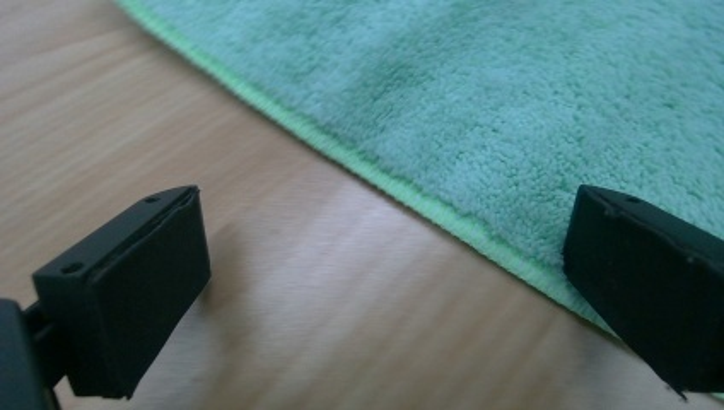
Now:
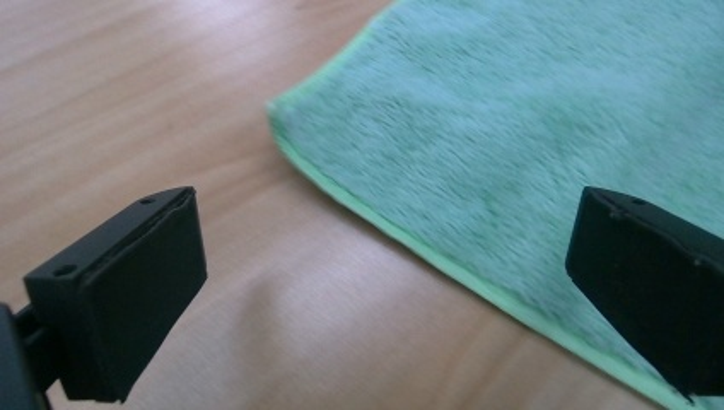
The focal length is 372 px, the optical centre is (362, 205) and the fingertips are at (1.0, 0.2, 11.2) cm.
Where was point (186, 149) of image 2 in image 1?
[34, 28]
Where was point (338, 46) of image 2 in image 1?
out of view
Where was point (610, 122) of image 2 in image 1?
out of view
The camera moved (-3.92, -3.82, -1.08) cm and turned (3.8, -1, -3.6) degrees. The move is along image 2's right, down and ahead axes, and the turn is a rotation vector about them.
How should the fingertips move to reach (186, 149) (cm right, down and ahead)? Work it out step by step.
Match in image 1: (34, 28)
Lens distortion: small
Corrected for the turn = (34, 28) rotated by (-3.8, 1, 3.6) degrees = (65, 41)
Parallax in x = 65 - 186 = -121 px
Pixels from centre = 65 - 362 = -297 px
Depth = (focal length × move right - pixels from centre × move ahead) / parallax = (372 × (-3.92) - (-297) × (-1.08)) / (-121) = (-1458.24 - 320.76) / (-121) = -1779 / (-121) = 14.7 cm
Right of the camera = (x - centre x) × depth / focal length = (186 - 362) × 14.7 / 372 = -7.0 cm
Down from the camera = (y - centre y) × depth / focal length = (149 - 205) × 14.7 / 372 = -2.2 cm
From the fingertips = (right, down, depth) - fingertips = (-7.0, -2.2, 14.7) - (1.0, 0.2, 11.2) = (-8.0, -2.4, 3.5) cm
Between the fingers? no
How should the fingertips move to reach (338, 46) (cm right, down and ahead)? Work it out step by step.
Match in image 1: out of view, so can't triangulate
Estimated depth ≈ 17.0 cm
Right of the camera = (x - centre x) × depth / focal length = (338 - 362) × 17.0 / 372 = -1.1 cm
Down from the camera = (y - centre y) × depth / focal length = (46 - 205) × 17.0 / 372 = -7.3 cm
From the fingertips = (right, down, depth) - fingertips = (-1.1, -7.3, 17.0) - (1.0, 0.2, 11.2) = (-2.1, -7.5, 5.8) cm
Between the fingers? no
